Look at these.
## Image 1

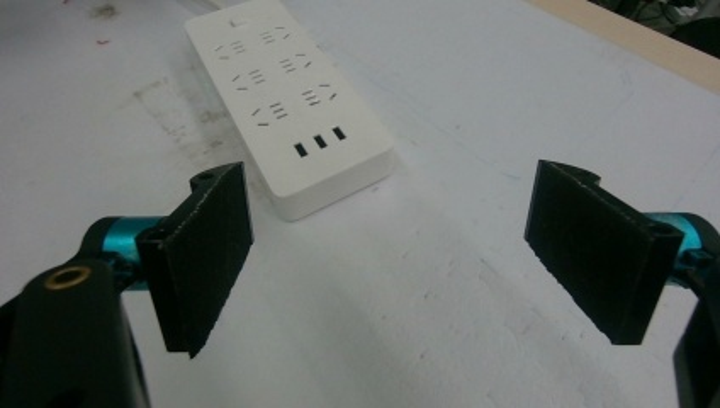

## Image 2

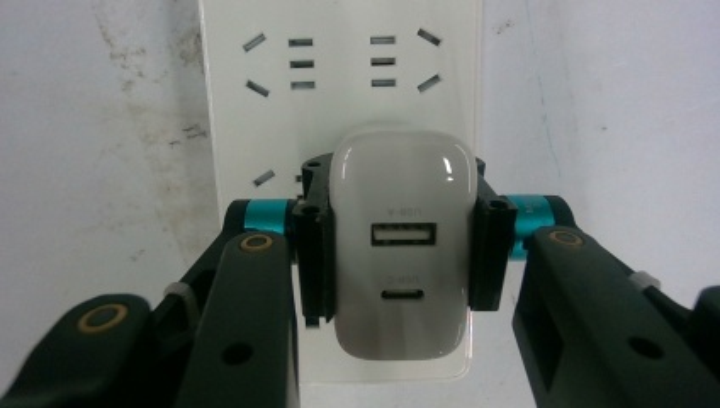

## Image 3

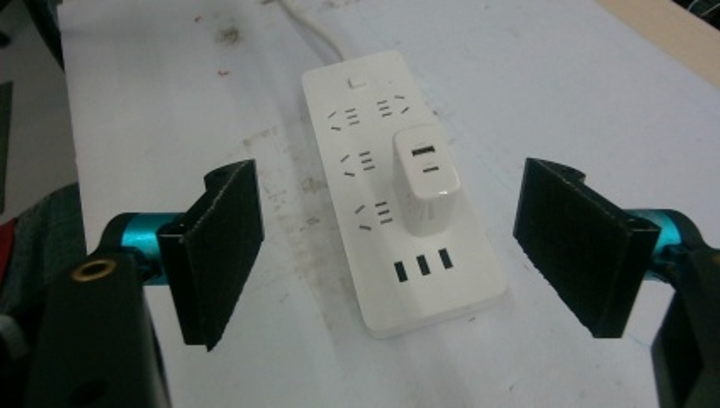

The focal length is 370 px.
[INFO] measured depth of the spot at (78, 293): 6.2 cm.
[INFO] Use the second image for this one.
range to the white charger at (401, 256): 9.1 cm.
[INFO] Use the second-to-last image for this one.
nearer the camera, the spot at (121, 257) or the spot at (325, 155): The spot at (325, 155).
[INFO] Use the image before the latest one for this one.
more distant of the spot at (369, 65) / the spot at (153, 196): The spot at (153, 196).
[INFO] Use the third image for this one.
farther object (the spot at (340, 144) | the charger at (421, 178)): The spot at (340, 144).
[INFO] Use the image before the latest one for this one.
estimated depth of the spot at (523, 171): 14.9 cm.
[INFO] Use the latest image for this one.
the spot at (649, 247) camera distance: 7.5 cm.
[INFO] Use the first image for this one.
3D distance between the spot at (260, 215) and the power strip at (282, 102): 8.1 cm.
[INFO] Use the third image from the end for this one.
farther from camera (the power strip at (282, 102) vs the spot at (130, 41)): The spot at (130, 41).
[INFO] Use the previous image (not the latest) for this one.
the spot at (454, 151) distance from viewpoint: 8.7 cm.
